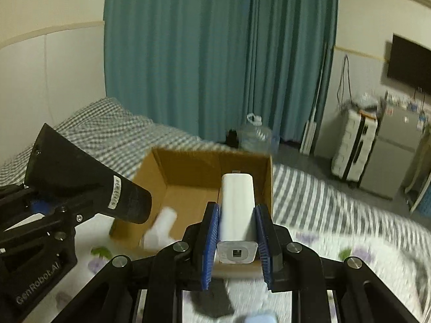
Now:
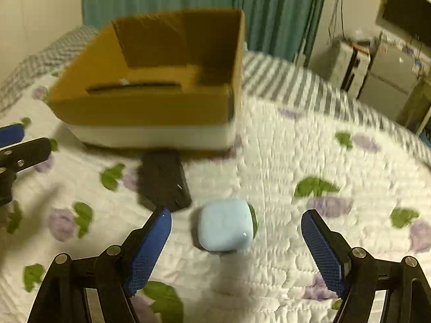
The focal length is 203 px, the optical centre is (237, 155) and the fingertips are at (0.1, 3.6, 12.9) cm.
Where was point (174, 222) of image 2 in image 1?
out of view
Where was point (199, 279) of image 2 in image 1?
out of view
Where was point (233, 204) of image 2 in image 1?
[265, 317]
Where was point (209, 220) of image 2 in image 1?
out of view
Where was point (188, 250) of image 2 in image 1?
out of view
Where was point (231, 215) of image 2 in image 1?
out of view
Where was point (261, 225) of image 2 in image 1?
out of view
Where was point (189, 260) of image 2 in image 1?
out of view
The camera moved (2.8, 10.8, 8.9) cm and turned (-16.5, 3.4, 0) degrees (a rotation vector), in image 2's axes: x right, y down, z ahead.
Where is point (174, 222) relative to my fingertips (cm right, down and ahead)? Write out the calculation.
In image 1: out of view, so can't triangulate
Depth ≈ 18.6 cm
Right of the camera ≈ -6.2 cm
Down from the camera ≈ 6.6 cm
Offset = (right, down, depth) - fingertips = (-6.2, 6.6, 18.6) - (0.1, 3.6, 12.9) = (-6.3, 3.0, 5.7) cm
Between the fingers? no
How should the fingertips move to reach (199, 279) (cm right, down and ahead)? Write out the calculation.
In image 1: out of view, so can't triangulate
Depth ≈ 14.1 cm
Right of the camera ≈ -3.1 cm
Down from the camera ≈ 10.1 cm
Offset = (right, down, depth) - fingertips = (-3.1, 10.1, 14.1) - (0.1, 3.6, 12.9) = (-3.2, 6.5, 1.2) cm
Between the fingers? no
